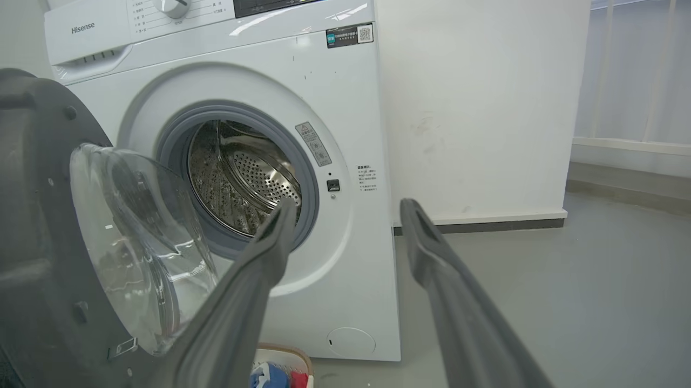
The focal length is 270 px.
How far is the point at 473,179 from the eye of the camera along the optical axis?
3.391ft

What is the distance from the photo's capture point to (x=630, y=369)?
54.1 cm

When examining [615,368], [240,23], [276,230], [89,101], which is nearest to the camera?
[276,230]

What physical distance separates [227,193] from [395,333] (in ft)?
2.136

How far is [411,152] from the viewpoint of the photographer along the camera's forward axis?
1.031 m

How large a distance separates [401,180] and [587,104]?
1.028 metres

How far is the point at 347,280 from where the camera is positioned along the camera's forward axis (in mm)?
546

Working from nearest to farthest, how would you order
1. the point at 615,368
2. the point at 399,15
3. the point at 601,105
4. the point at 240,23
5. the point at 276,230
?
the point at 276,230 → the point at 240,23 → the point at 615,368 → the point at 399,15 → the point at 601,105

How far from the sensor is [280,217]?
96mm

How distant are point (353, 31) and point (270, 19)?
0.122m

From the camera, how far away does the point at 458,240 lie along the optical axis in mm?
1079

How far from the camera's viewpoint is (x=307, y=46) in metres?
0.383

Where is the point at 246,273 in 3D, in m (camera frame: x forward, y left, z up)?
(0.074, 0.027, -0.023)

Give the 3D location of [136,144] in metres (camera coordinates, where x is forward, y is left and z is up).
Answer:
(0.516, 0.408, 0.093)

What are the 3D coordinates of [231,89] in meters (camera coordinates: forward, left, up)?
(0.439, 0.184, 0.170)

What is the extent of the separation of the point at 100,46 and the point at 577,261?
1.370 metres

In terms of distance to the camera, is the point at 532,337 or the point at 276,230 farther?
the point at 532,337

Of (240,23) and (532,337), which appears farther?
(532,337)

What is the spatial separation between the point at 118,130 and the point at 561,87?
125.8cm

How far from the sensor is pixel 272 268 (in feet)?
0.271

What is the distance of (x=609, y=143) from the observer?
126.3 centimetres

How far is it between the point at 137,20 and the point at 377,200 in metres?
0.487
